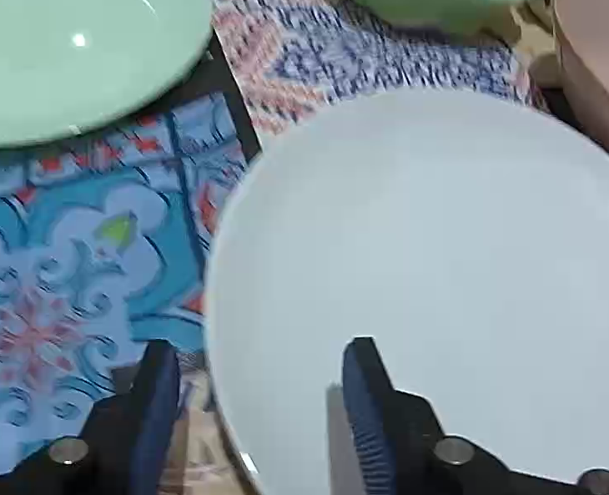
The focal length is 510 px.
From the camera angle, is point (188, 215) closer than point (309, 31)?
Yes

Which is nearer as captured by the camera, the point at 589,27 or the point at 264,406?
the point at 264,406

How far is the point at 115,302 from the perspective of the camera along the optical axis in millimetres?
173

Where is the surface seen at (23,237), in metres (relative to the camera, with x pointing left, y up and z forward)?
(0.110, 0.003, 0.180)

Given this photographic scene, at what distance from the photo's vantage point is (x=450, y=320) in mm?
167

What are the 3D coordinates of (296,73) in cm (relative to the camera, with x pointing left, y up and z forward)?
(0.3, 8.0, 22.7)

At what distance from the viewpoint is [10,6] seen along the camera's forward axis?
248 mm

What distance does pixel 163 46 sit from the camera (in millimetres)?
238

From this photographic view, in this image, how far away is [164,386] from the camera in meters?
0.104

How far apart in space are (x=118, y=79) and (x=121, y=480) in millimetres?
203

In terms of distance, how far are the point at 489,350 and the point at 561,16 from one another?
7.08 inches

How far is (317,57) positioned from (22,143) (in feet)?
0.463

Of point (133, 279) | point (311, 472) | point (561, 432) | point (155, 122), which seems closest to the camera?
point (311, 472)

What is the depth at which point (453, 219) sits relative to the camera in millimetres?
186

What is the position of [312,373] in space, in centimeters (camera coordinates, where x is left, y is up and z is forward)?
(-0.3, -3.6, 14.3)

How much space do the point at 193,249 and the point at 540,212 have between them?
137 mm

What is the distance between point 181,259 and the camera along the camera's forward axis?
18.3cm

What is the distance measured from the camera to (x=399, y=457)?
8.1 cm

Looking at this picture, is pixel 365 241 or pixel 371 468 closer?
pixel 371 468

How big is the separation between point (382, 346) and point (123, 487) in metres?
0.100

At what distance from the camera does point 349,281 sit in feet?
0.538

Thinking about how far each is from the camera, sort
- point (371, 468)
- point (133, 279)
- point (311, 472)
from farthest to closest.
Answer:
point (133, 279) > point (311, 472) > point (371, 468)

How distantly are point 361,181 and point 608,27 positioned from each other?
213 mm
